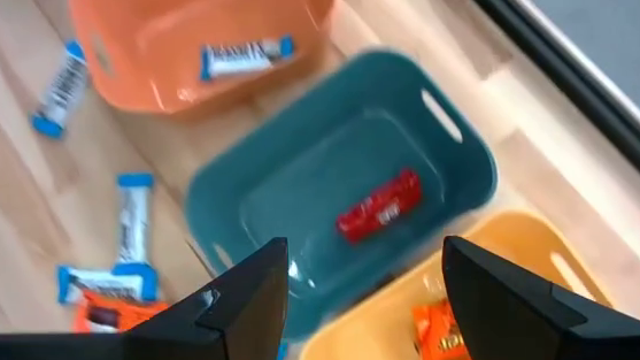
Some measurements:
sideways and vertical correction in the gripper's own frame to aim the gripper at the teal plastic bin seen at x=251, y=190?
92 millimetres left, 59 millimetres down
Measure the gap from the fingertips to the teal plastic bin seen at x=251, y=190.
~247 millimetres
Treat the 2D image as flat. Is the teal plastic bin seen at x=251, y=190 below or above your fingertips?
above
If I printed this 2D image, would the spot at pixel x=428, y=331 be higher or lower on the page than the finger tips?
lower
